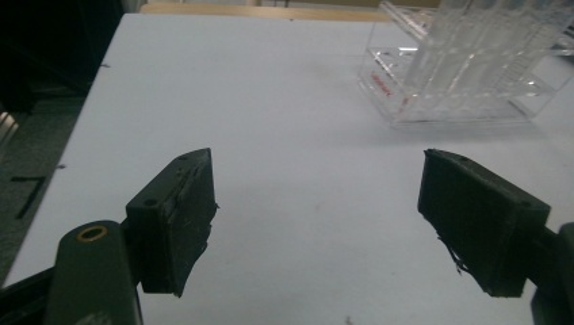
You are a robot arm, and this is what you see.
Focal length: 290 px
By my estimate, the surface at 111,175 is 7.1 inches from the camera.
The distance from the surface at 165,117 to the surface at 452,26 is 8.6 inches.
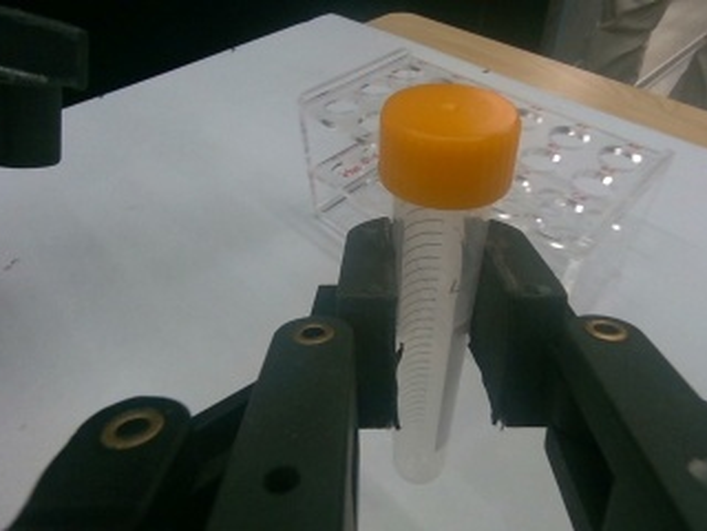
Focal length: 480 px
By my estimate, the surface at 290,189 is 12.1 inches from the camera.
The distance from the surface at 584,436 to the surface at 440,257 is 1.3 inches.
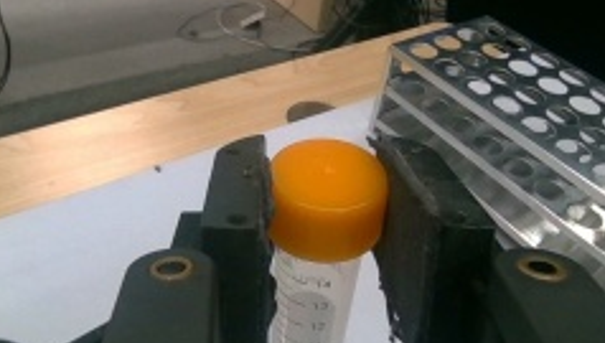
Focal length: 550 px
By my estimate, the tube at pixel 303,339 is 4.1 inches from the camera.
The distance from the surface at 250,6 to the tube at pixel 303,339 is 82.7 inches.
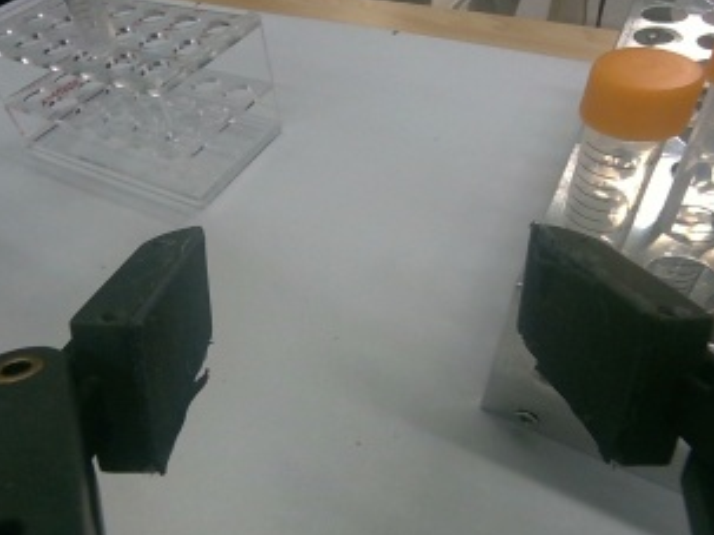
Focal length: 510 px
By my estimate, the surface at 182,526 is 6.7 inches from the camera.
The distance from the surface at 632,67 to the surface at 281,203 is 7.7 inches.
